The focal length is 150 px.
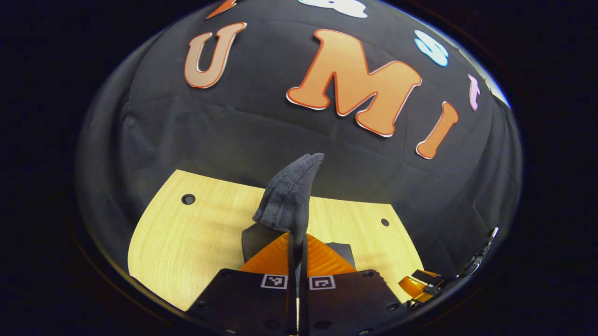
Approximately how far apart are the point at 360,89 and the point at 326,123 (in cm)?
19.1

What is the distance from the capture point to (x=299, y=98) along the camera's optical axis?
0.44 metres

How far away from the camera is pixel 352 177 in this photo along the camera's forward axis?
64.9 centimetres

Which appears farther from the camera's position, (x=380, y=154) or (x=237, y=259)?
(x=380, y=154)

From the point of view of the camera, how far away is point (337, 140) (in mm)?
536

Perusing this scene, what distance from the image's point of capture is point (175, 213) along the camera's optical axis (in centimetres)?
41.2

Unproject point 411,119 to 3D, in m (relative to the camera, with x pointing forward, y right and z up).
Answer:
(0.442, 0.458, 0.240)

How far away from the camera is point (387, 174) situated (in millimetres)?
639

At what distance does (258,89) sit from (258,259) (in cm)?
52.7

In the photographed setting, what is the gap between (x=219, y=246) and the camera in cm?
37.7

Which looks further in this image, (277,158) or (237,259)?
(277,158)

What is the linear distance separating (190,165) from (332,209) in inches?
30.13

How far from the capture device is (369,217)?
0.69 metres

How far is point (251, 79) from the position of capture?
40.0 centimetres

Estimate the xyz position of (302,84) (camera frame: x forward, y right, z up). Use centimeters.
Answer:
(40.8, 1.4, 31.7)

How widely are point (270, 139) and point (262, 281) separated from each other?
53.8 centimetres

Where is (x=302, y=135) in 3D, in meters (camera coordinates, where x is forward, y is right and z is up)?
(0.532, 0.012, 0.150)

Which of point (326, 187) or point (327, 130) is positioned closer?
point (327, 130)

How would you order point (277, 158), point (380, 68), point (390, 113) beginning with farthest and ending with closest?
point (277, 158)
point (390, 113)
point (380, 68)

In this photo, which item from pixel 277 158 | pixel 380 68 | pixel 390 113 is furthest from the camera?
pixel 277 158

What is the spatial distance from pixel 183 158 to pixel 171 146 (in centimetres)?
10.6

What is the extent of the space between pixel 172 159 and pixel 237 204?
0.49m

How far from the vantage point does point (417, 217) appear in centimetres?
84.8
